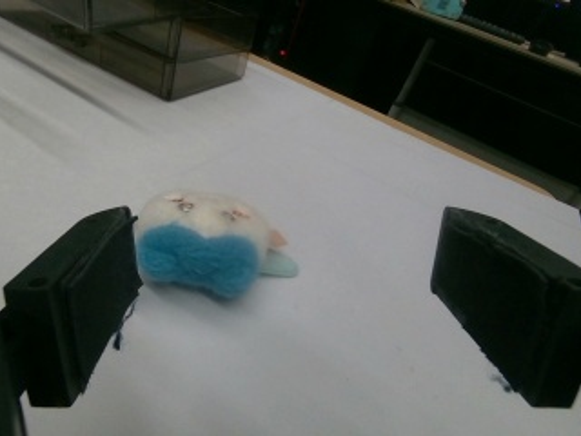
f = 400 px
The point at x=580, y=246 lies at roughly 37.0 cm from the camera.
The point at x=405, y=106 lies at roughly 168.7 cm from the camera.
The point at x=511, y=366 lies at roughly 8.1 cm from the camera.
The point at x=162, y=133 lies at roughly 29.5 cm from the camera.
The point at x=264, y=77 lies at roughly 47.5 cm from the camera.
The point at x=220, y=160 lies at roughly 29.0 cm from the camera.
